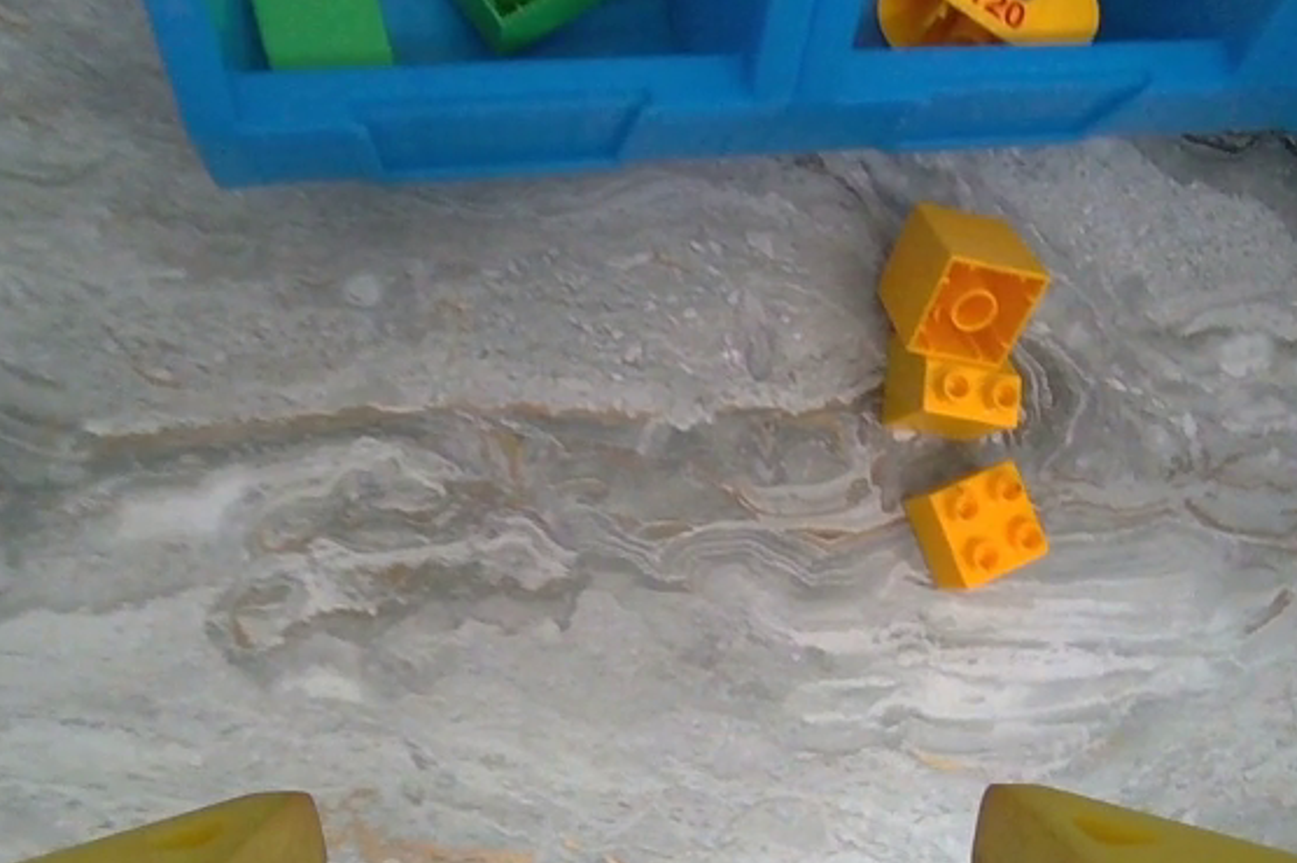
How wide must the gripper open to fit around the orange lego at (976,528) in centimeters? 3.6
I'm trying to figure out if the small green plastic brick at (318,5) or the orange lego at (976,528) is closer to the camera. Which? small green plastic brick
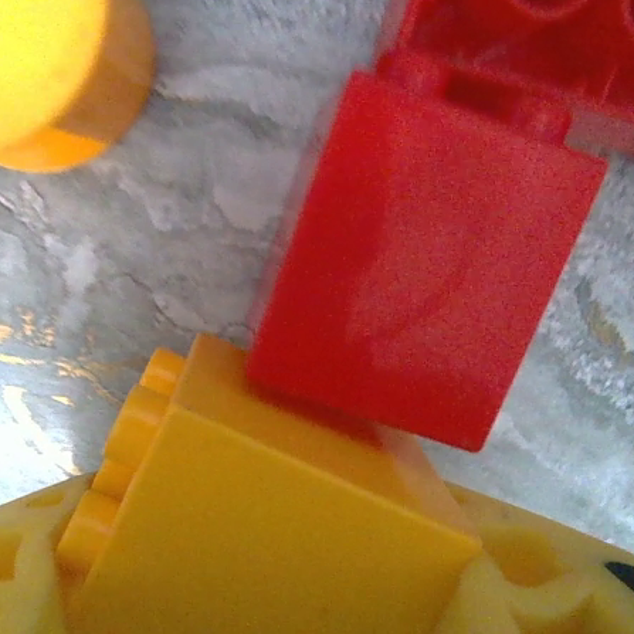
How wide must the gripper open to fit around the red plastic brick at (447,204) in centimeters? 3.1
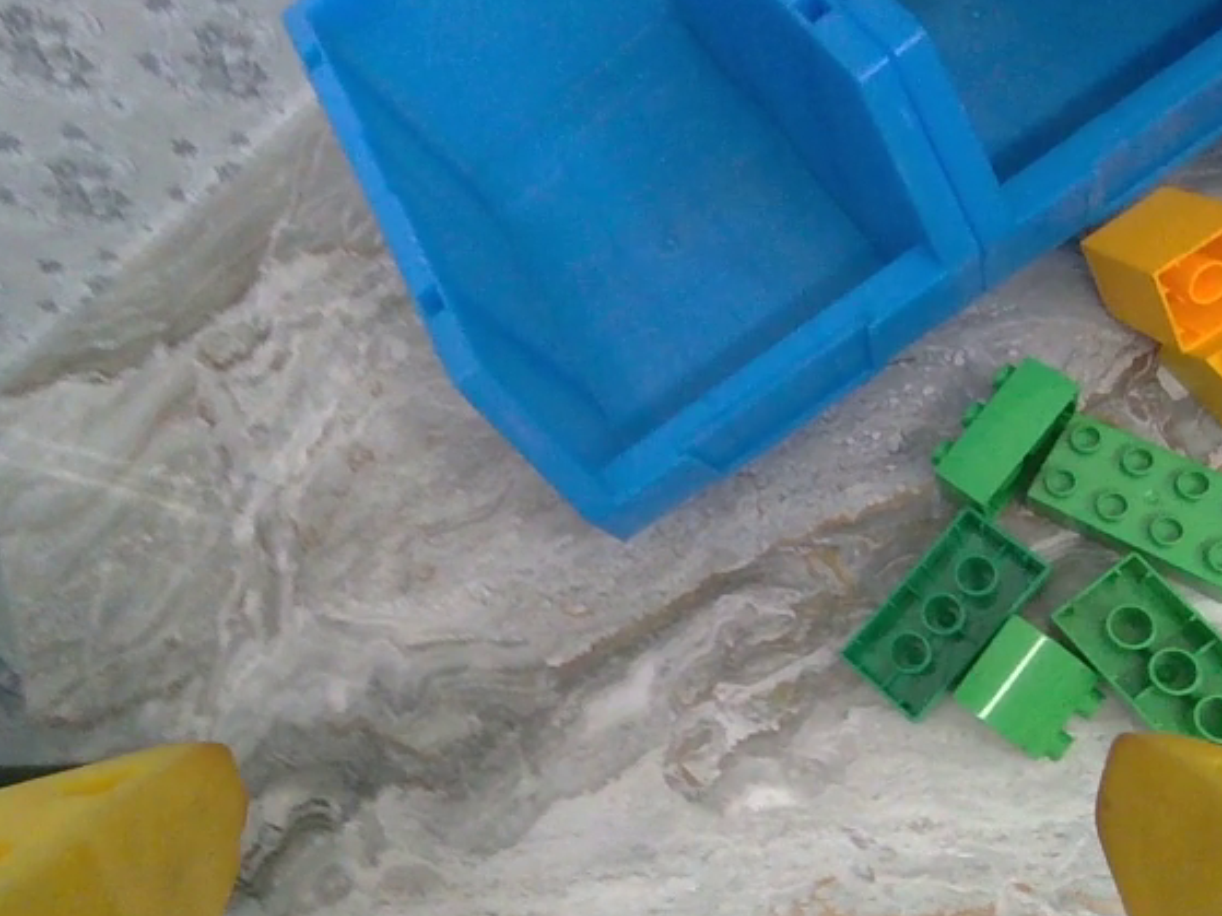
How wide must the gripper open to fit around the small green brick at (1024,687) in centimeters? 3.1
